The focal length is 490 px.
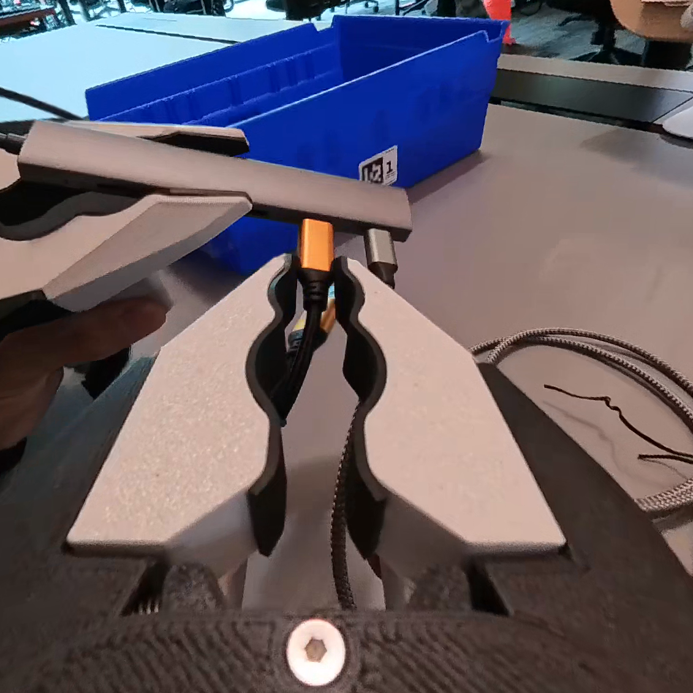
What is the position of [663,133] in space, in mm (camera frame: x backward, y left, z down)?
(-432, -271, -187)

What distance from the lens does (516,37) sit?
3.481m

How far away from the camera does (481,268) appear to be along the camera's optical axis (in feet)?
1.040

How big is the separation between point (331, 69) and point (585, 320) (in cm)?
40.4

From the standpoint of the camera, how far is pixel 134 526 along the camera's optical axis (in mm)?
66

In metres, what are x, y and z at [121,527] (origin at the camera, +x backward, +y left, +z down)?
(-0.065, 0.030, 0.023)

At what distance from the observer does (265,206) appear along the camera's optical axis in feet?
0.489

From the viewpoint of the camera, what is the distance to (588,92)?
52.6cm

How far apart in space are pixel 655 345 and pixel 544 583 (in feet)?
0.767

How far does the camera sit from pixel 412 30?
1.443 ft

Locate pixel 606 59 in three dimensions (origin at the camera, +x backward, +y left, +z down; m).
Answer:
(-2.347, -1.231, -1.397)

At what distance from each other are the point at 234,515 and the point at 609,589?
4.8 centimetres

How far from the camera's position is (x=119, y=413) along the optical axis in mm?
81

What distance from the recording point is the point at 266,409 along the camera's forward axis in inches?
3.43

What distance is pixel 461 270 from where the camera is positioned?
1.040 feet
